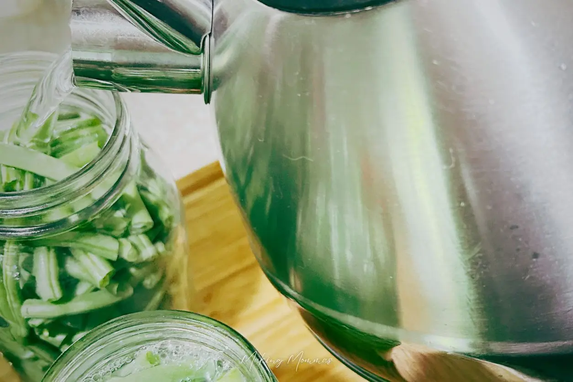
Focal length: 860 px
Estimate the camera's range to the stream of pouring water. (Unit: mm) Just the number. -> 319
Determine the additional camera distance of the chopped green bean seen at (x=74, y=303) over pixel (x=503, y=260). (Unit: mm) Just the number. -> 80
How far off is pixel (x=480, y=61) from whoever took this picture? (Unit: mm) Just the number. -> 224
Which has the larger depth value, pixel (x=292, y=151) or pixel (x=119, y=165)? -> pixel (x=119, y=165)
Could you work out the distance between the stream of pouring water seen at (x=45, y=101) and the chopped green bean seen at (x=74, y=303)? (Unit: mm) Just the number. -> 76
